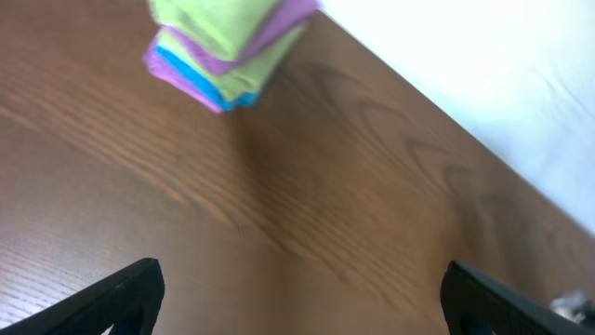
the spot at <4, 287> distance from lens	10.7 inches.
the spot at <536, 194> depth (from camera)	25.7 inches.
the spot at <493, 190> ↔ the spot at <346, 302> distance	15.3 inches.
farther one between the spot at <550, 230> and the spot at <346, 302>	The spot at <550, 230>.
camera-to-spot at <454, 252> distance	20.4 inches.
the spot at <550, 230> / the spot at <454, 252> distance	12.5 inches.
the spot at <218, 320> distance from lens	13.5 inches.
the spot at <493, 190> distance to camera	23.3 inches.
